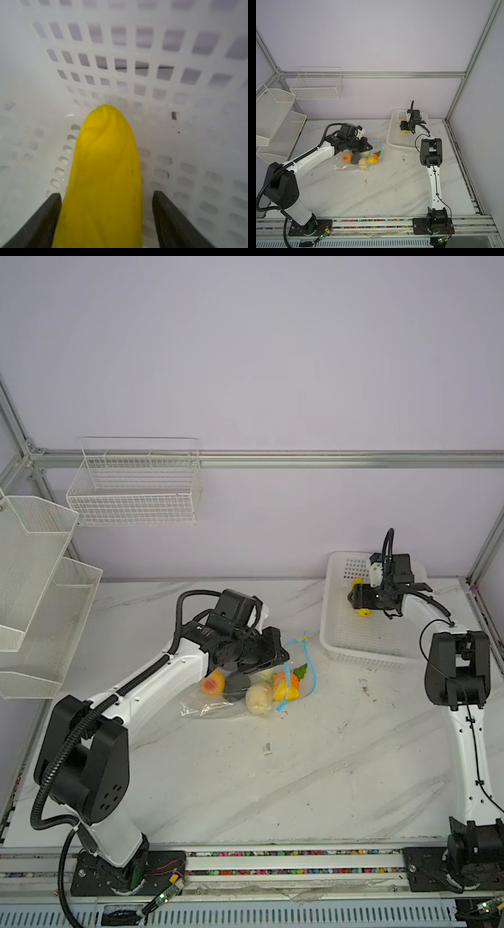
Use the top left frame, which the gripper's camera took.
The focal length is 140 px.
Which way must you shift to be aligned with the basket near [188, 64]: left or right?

Right, no doubt.

